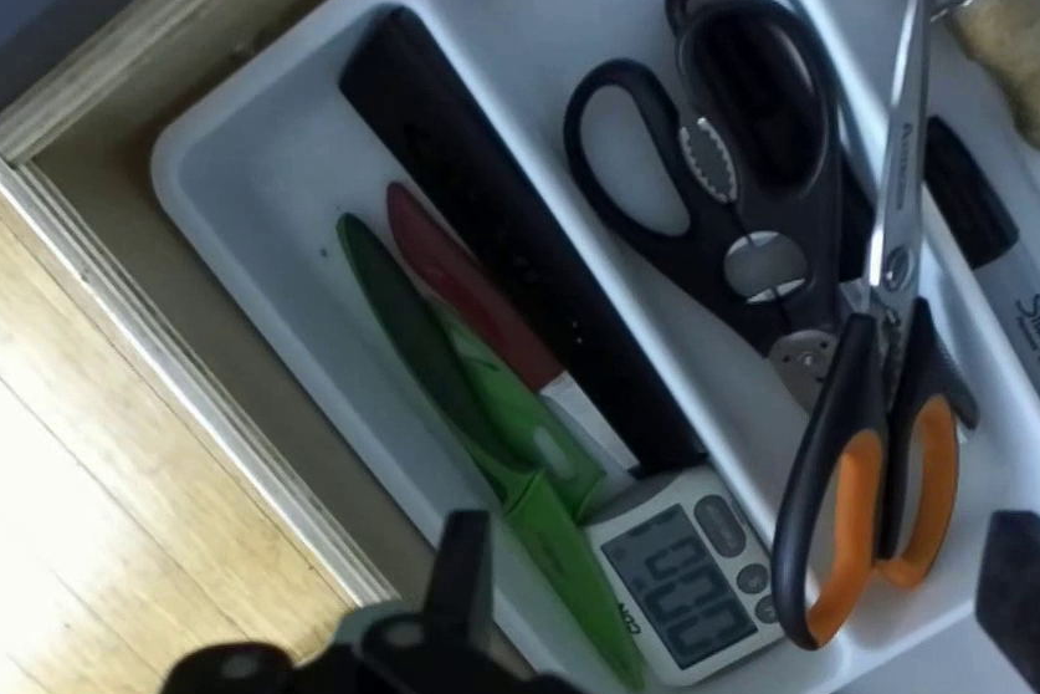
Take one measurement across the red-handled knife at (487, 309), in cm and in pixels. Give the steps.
Actual size ≈ 12.8 cm
Edge pixels: (387, 205), (636, 464)
Size in pixels = √((636 - 387)² + (464 - 205)²) = 359 px
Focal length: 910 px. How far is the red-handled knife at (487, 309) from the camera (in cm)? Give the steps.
Distance from the camera = focal length × actual size / size in pixels = 910 × 12.8 / 359 = 32.4 cm
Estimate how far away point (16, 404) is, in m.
1.107
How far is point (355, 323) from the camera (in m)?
0.318
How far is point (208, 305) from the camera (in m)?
0.269
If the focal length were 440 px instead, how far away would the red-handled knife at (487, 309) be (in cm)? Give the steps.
Distance from the camera = focal length × actual size / size in pixels = 440 × 12.8 / 359 = 15.7 cm
